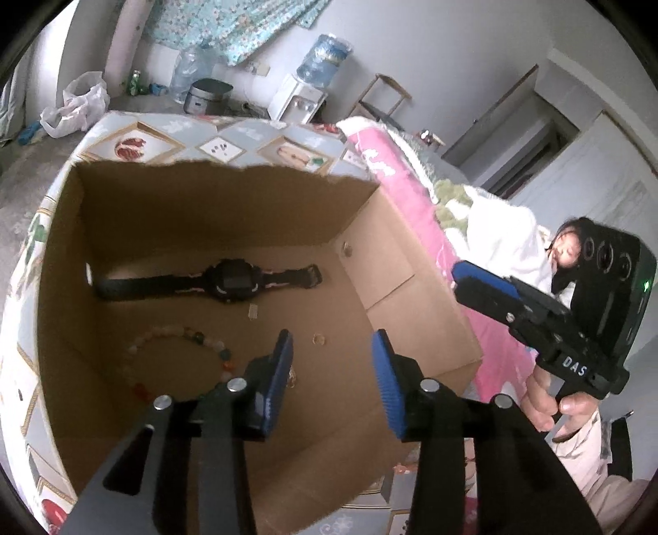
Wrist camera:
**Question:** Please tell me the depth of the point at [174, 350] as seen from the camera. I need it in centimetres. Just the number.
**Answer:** 17.1

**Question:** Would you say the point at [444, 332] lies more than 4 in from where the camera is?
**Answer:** Yes

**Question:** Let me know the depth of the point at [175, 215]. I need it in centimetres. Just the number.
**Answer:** 17.3

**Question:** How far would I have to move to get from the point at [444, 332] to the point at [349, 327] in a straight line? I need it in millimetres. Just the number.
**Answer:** 106

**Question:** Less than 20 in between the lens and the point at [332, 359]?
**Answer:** Yes

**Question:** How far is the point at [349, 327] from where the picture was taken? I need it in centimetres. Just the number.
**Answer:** 28.3

